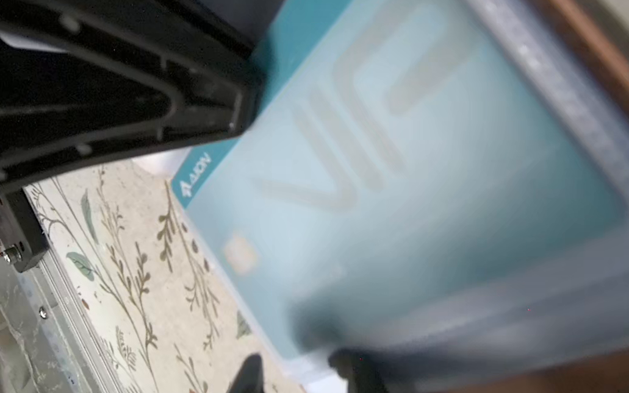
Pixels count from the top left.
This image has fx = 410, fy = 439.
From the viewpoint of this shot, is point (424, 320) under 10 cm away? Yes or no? yes
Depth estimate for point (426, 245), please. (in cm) about 7.5 cm
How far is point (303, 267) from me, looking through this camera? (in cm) about 9.8 cm
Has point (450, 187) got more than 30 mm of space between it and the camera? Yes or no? yes
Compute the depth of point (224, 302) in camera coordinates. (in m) about 0.138 m
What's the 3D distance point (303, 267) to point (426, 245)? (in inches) about 1.3 in
